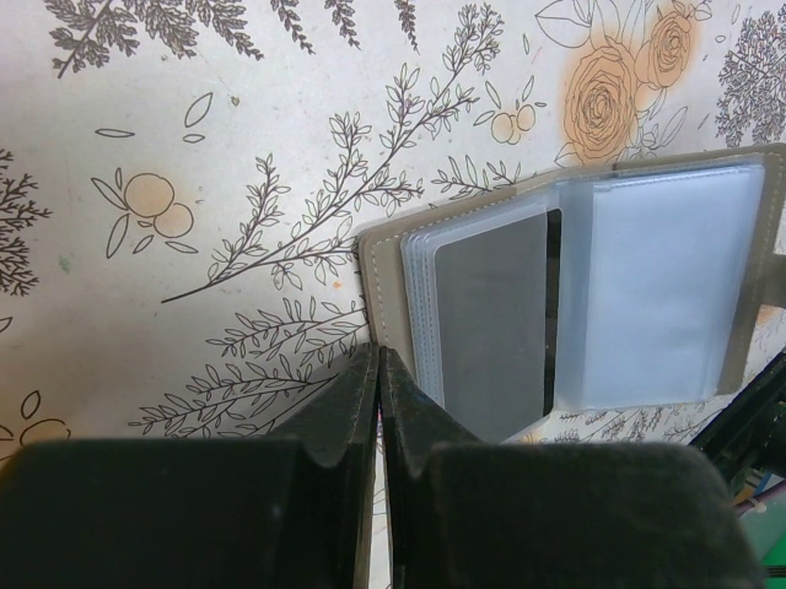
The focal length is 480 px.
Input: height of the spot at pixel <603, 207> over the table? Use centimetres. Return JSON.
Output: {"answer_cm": 1.8}
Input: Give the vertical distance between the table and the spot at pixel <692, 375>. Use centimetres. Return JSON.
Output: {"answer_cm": 3.7}
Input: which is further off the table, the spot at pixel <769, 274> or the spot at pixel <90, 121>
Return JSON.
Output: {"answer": "spot at pixel <769, 274>"}
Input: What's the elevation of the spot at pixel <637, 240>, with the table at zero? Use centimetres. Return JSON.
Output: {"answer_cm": 2.4}
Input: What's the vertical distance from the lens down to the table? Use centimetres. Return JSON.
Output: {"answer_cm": 12.0}
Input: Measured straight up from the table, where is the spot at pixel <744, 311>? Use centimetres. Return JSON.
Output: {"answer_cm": 4.4}
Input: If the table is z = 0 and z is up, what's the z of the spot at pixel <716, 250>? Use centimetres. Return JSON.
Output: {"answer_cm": 3.7}
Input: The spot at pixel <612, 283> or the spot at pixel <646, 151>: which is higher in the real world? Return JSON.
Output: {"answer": "spot at pixel <612, 283>"}
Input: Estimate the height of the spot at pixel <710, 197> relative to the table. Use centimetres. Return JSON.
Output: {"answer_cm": 3.5}
